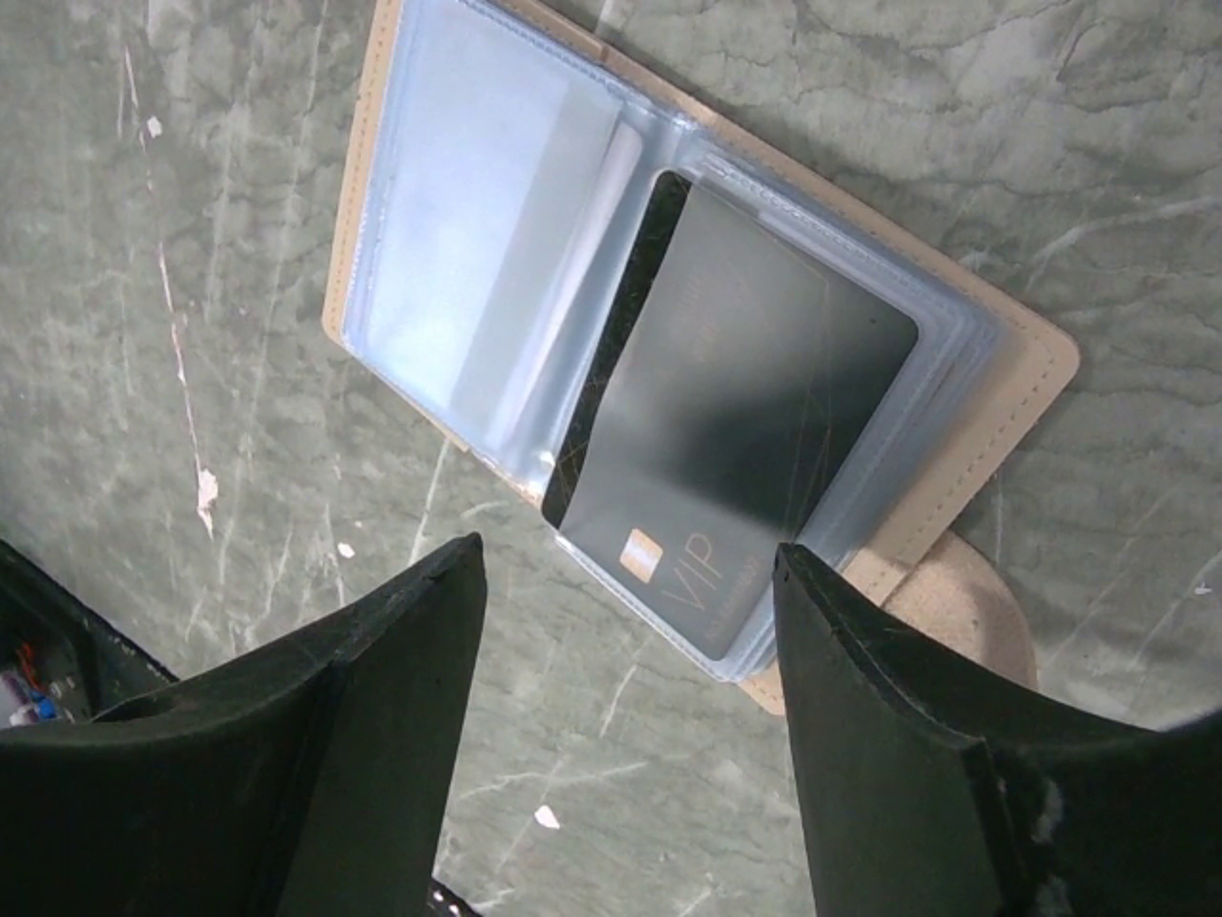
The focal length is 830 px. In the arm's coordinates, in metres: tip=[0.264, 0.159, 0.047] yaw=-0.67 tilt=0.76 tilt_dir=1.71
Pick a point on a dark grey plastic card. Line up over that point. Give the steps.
Dark grey plastic card: at (768, 352)
Going straight down, the gripper lands at: (689, 516)
Offset right in the image ≈ 0.016 m
Offset up in the image ≈ 0.036 m
Image right, in the arm's axes = (cos(yaw), sin(yaw)) = (cos(-0.67), sin(-0.67)) = (0.784, -0.621)
Image up, in the arm's axes = (-sin(yaw), cos(yaw)) = (0.621, 0.784)
Move = offset right × image right + offset up × image up = 0.016 × (0.784, -0.621) + 0.036 × (0.621, 0.784) = (0.035, 0.018) m
New position = tip + move = (0.264, 0.159) + (0.035, 0.018) = (0.299, 0.177) m
Length of the move = √(0.035² + 0.018²) = 0.039 m
Lined up to begin with (within 0.02 m)? 0.039 ≥ 0.02, so no
